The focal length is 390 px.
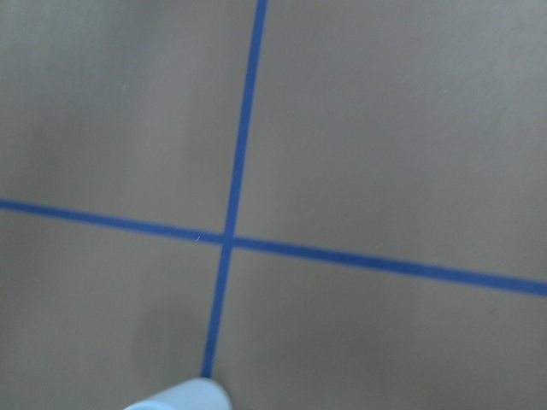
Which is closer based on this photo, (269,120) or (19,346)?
(269,120)

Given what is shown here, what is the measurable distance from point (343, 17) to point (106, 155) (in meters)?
0.258

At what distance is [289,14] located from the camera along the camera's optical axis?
355 millimetres

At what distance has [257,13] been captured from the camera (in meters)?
0.363

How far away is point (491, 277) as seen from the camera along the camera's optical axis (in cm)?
29.6

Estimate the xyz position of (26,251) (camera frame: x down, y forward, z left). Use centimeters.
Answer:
(4.9, 40.5, 25.4)

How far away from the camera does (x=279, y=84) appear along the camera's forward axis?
35.2cm

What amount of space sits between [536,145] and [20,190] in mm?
480

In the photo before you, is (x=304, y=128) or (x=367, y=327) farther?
(x=304, y=128)

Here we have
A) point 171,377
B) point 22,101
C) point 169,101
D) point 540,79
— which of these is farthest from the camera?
point 22,101

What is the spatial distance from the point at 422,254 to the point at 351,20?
207mm

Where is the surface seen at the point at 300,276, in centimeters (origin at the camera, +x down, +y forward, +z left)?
(6.1, 33.2, -2.3)

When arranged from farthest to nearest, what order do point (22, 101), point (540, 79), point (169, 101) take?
1. point (22, 101)
2. point (169, 101)
3. point (540, 79)

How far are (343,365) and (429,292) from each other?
9.0cm

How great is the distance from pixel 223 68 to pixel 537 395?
0.364m

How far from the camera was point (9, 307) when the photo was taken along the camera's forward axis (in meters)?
0.404

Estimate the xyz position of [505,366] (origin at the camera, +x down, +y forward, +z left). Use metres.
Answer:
(0.119, 0.288, -0.170)

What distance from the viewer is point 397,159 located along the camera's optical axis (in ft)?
1.053

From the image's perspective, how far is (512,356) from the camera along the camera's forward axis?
288 millimetres

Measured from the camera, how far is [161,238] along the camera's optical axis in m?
0.368

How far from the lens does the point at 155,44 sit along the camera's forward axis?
38.8cm

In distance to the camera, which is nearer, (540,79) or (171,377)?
(540,79)

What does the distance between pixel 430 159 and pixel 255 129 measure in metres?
0.150
